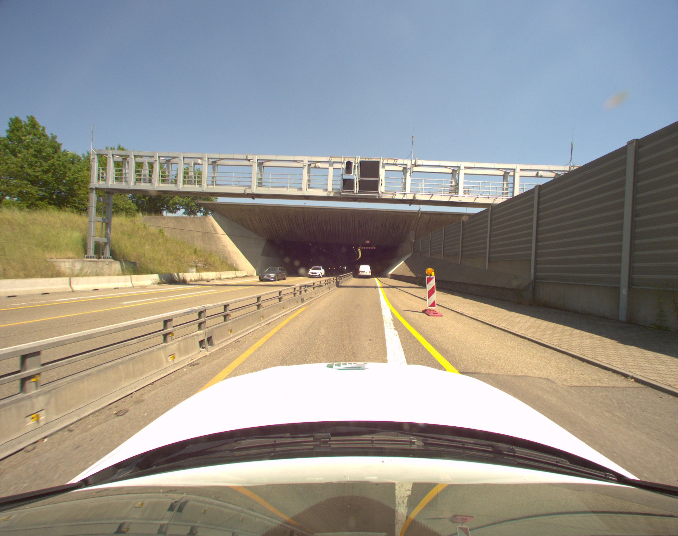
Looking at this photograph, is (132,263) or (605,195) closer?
(605,195)

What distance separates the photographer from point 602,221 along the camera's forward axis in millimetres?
8448

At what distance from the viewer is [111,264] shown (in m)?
19.2

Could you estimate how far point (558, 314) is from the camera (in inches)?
361

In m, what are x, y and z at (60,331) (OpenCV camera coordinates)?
(-6.70, 1.52, 6.00)

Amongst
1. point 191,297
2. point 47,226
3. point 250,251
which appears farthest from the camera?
point 250,251

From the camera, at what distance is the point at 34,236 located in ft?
58.2

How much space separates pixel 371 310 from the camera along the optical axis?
9.44 meters

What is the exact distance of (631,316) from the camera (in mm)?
7319

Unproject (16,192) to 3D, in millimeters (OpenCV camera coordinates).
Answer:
(-24427, -5484, 18962)

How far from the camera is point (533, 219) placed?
1181cm

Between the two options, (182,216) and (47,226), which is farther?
(182,216)

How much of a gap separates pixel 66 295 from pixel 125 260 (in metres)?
9.95

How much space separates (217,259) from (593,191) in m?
35.1

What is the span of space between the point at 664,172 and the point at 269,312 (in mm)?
11382

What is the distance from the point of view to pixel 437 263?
23899 millimetres

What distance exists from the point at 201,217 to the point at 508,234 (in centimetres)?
4165

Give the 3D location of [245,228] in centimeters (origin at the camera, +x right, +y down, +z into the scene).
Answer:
(-1520, -587, 3927)

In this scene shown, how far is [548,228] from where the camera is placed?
10.9 meters

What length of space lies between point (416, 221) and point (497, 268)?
72.7ft

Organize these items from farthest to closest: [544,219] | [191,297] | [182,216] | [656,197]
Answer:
[182,216], [191,297], [544,219], [656,197]

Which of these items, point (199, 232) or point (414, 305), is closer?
point (414, 305)

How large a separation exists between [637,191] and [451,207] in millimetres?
11391
